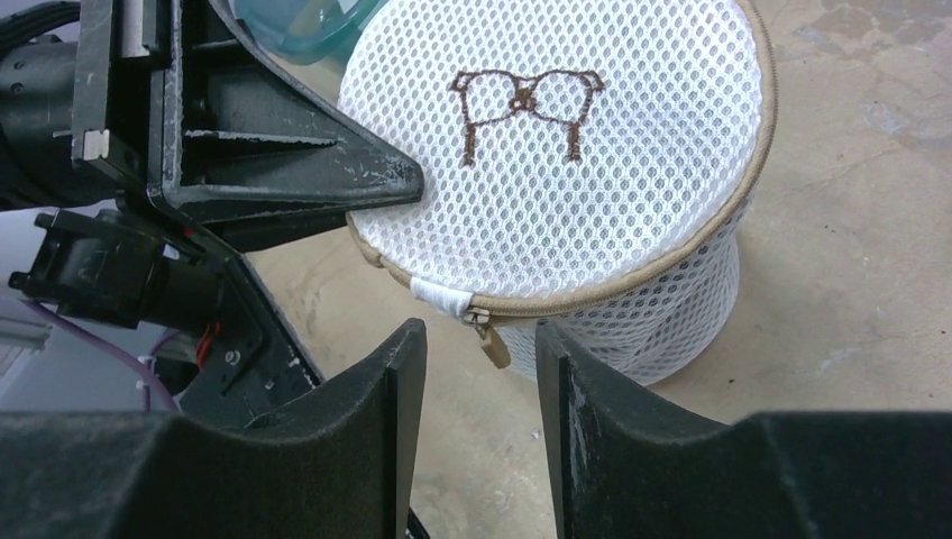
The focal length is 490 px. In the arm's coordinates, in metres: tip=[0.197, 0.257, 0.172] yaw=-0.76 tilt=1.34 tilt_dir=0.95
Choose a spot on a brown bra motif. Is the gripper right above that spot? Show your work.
Brown bra motif: pixel (522, 101)
Where the gripper would land: (621, 401)
Offset right in the image ≈ 0.016 m, ignoring height (the point only appears left of the landing spot because of the viewpoint)
Offset up in the image ≈ 0.083 m
Image right, in the arm's axes = (cos(yaw), sin(yaw)) = (cos(-0.76), sin(-0.76)) = (0.725, -0.689)
Image up, in the arm's axes = (-sin(yaw), cos(yaw)) = (0.689, 0.725)
Move = offset right × image right + offset up × image up = 0.016 × (0.725, -0.689) + 0.083 × (0.689, 0.725) = (0.069, 0.049) m
Goal = tip + move = (0.197, 0.257) + (0.069, 0.049) = (0.266, 0.306) m
Length of the move = √(0.069² + 0.049²) = 0.085 m
Lined up (within 0.02 m)? 0.085 ≥ 0.02, so no
